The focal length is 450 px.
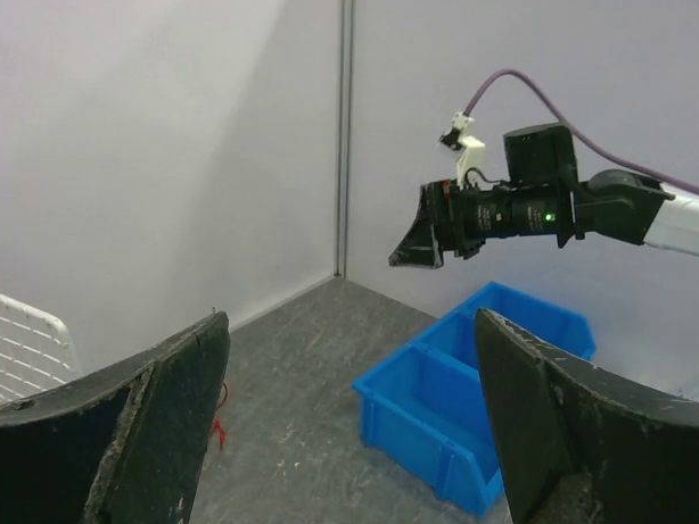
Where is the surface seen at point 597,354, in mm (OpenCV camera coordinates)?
(502, 187, 890)

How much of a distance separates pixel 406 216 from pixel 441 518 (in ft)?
2.154

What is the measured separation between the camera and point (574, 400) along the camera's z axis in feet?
0.266

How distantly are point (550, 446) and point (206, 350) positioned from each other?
0.090 m

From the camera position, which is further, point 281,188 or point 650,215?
point 281,188

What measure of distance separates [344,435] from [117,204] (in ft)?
1.742

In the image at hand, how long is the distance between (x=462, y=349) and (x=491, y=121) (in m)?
0.456

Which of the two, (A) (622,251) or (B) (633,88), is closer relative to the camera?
(B) (633,88)

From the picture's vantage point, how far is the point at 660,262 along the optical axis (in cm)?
75.9

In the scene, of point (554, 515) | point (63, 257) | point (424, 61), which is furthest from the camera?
point (424, 61)

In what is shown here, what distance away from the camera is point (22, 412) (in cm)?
7.0

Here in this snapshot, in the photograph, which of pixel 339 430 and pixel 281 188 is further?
pixel 281 188

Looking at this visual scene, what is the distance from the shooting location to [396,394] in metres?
0.769

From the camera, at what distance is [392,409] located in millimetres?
633

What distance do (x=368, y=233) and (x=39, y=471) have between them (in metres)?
1.111

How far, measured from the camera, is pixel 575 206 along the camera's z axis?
450mm

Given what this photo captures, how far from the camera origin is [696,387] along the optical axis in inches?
31.05

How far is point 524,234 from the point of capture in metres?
0.501

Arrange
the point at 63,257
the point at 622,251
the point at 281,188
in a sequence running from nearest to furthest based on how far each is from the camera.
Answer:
the point at 63,257 → the point at 622,251 → the point at 281,188

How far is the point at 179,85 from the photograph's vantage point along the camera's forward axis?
2.483 ft

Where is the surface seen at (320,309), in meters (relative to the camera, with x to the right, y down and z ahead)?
(-0.068, 0.113, 1.058)

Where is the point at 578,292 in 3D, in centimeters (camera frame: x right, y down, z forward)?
(45.1, 6.1, 86.7)

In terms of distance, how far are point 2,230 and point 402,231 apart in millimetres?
771
